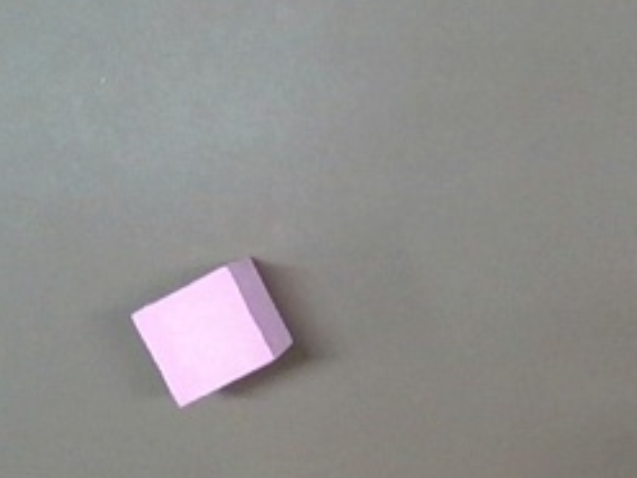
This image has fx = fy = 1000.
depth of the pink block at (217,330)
55.5 cm
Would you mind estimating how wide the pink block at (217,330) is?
7.2 cm
